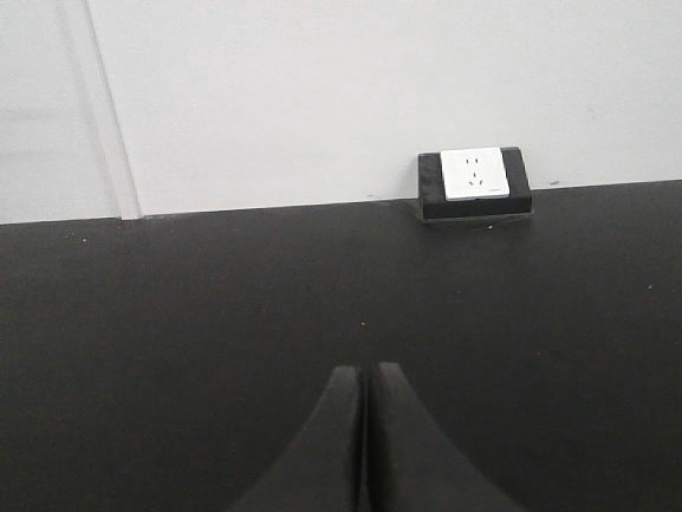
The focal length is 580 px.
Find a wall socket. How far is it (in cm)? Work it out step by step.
Position in the image: (474, 172)
Edge pixels: (444, 176), (505, 171)
Size in pixels = √((505 - 444)² + (176 - 171)²) = 61 px
Physical size ≈ 8.4 cm
Distance = focal length · physical size / size in pixels = 580 · 8.4 / 61 = 79.9 cm
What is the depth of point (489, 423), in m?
0.43
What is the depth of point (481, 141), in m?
0.84
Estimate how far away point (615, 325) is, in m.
0.53
